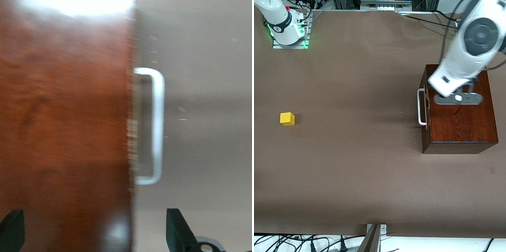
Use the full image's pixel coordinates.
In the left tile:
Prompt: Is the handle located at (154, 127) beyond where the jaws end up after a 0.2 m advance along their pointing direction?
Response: Yes

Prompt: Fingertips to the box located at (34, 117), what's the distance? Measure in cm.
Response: 15.4 cm.

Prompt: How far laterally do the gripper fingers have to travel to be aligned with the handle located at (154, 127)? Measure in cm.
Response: 9.6 cm to the right, roughly.

